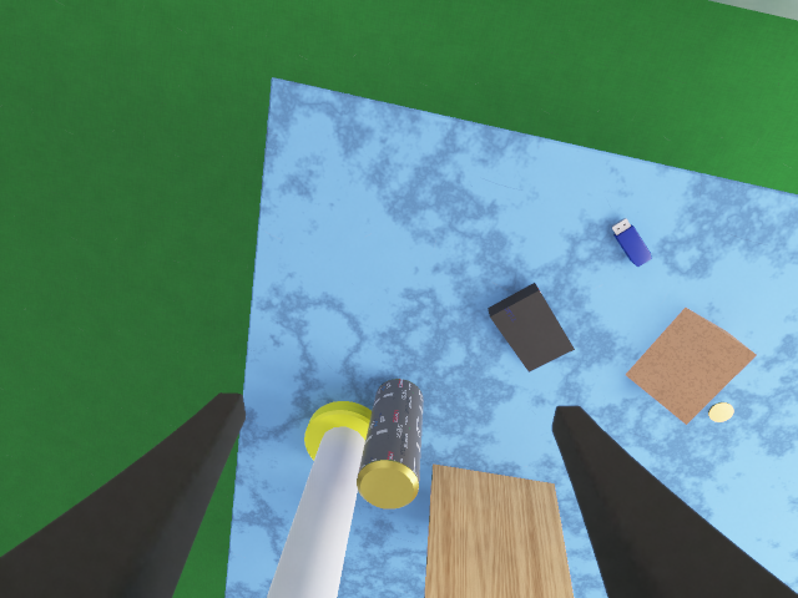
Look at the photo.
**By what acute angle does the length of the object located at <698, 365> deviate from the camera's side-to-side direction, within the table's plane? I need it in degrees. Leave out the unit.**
61

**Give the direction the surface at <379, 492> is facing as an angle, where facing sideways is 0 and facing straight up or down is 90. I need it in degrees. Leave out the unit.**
90

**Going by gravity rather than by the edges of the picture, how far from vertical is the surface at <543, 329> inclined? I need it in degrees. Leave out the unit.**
76

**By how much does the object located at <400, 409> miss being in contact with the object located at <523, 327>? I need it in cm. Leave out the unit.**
10.8

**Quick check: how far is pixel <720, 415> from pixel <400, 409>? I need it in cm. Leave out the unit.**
33.6

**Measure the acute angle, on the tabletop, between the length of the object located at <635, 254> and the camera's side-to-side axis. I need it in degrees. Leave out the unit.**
52

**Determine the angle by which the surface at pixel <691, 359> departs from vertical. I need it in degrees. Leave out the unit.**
47

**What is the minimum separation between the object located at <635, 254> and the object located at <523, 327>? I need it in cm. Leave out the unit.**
8.1

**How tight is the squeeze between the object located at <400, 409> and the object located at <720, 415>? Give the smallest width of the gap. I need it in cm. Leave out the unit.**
29.8

